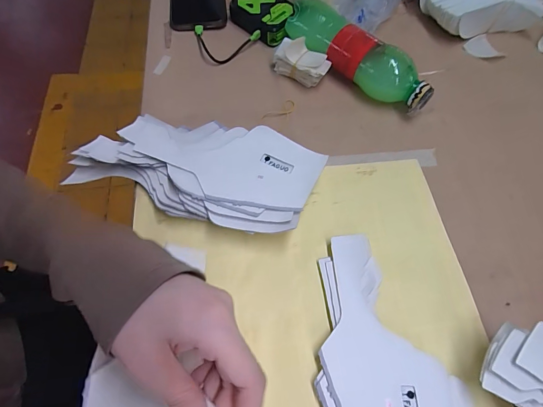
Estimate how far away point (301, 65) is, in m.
0.404
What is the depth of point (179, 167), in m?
0.328
